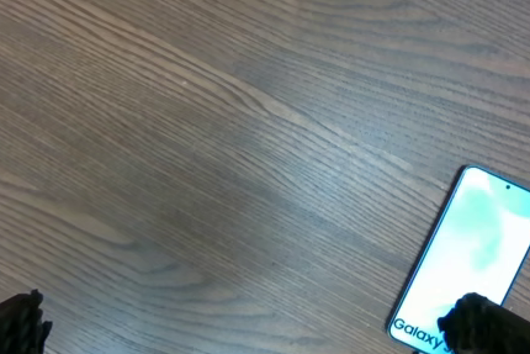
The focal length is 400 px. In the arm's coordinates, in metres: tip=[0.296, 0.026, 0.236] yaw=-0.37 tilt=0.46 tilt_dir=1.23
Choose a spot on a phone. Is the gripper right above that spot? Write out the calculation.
Phone: pixel (494, 214)
Going straight down, the gripper lands at: (237, 217)
Gap right in the image ≈ 0.211 m
Gap up in the image ≈ 0.006 m
Image right, in the arm's axes = (cos(yaw), sin(yaw)) = (cos(-0.37), sin(-0.37)) = (0.932, -0.362)
Image up, in the arm's axes = (-sin(yaw), cos(yaw)) = (0.362, 0.932)
Move = gap right × image right + gap up × image up = 0.211 × (0.932, -0.362) + 0.006 × (0.362, 0.932) = (0.199, -0.071) m
Target = tip + move = (0.296, 0.026) + (0.199, -0.071) = (0.495, -0.045) m
Length of the move = √(0.199² + (-0.071)²) = 0.211 m
Lined up (within 0.02 m)? 0.211 ≥ 0.02, so no
